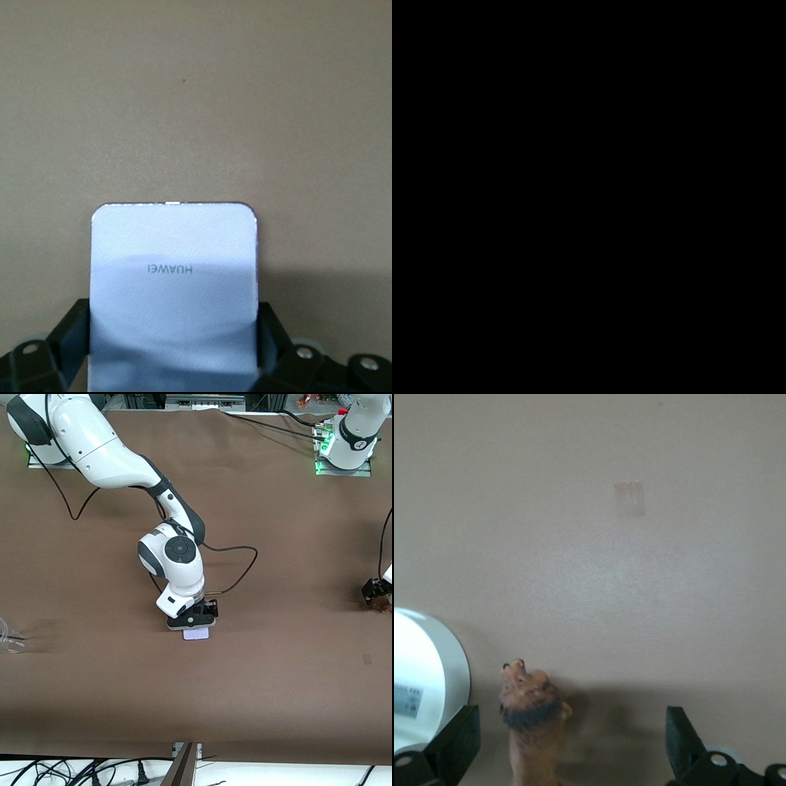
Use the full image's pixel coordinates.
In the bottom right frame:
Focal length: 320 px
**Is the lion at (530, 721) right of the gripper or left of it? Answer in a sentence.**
With the gripper as reference, the lion at (530, 721) sits to the left.

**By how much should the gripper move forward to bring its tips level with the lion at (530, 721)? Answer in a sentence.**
The gripper's remaining advance to be level with the lion at (530, 721) is 0.3 in.

